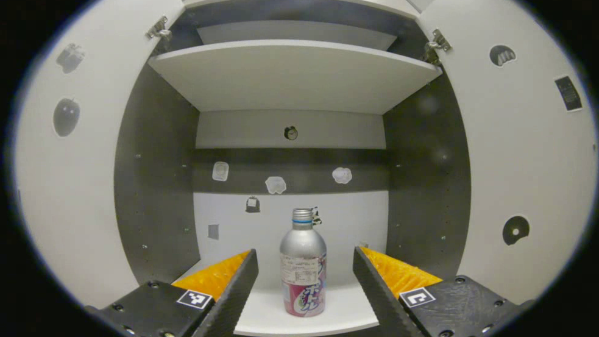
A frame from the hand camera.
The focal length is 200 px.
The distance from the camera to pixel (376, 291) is 9 cm.
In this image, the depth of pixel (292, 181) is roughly 43 cm.
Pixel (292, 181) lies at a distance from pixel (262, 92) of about 22 cm.
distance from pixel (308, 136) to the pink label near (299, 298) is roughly 37 cm
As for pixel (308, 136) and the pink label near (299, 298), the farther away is pixel (308, 136).
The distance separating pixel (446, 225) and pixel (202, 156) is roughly 52 cm.
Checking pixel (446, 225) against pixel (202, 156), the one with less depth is pixel (446, 225).
